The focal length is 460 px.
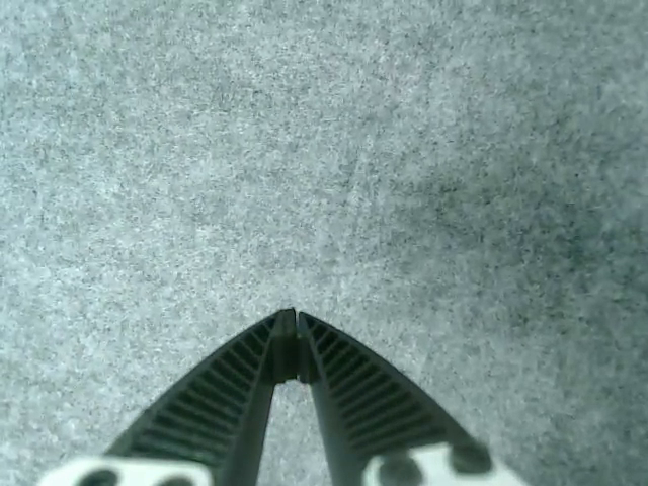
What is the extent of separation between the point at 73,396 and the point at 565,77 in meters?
0.268

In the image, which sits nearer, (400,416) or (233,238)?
(400,416)

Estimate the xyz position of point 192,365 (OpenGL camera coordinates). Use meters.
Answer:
(-0.061, -0.057, -0.216)

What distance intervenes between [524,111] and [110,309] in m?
0.208

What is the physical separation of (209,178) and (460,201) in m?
0.114

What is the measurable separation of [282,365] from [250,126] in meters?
0.126

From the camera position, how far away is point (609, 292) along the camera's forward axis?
0.639 feet

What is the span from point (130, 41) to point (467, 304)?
19.4 cm

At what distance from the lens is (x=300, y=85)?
20.4 cm

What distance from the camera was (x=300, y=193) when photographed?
8.12 inches

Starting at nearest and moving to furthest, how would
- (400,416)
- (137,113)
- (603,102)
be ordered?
(400,416) < (603,102) < (137,113)

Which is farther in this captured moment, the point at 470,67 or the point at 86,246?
the point at 86,246

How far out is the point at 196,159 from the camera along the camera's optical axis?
0.693 feet

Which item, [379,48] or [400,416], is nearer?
[400,416]

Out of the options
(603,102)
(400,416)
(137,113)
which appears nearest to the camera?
(400,416)

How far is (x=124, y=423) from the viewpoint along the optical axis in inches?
8.76

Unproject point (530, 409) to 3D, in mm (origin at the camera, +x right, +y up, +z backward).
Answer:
(91, -72, -200)

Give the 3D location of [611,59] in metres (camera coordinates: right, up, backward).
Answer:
(0.120, 0.076, -0.189)

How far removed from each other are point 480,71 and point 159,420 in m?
0.181

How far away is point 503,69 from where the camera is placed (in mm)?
194

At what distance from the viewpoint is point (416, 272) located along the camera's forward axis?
0.663ft

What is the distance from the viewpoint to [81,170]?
0.716 ft

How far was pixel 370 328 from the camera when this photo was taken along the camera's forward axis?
205 millimetres
